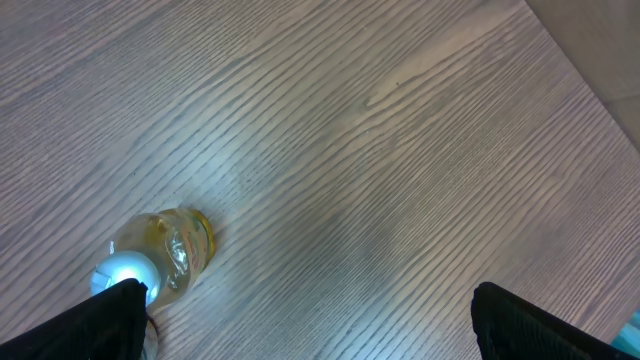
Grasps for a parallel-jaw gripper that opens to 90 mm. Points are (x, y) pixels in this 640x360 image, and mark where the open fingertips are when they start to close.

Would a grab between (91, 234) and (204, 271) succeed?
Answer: Yes

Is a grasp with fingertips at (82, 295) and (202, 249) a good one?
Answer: Yes

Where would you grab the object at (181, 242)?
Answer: [[119, 215], [174, 315]]

